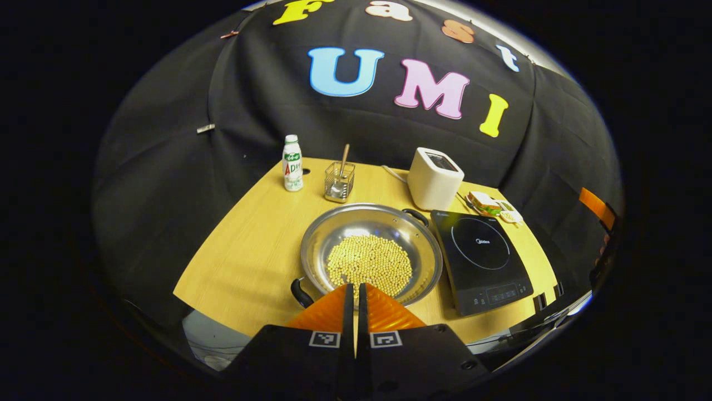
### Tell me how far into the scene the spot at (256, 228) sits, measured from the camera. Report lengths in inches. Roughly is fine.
About 16 in

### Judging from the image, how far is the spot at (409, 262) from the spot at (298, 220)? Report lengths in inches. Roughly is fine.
About 12 in

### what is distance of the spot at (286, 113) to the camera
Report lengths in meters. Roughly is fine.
About 0.68 m

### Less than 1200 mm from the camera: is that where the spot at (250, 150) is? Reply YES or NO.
YES

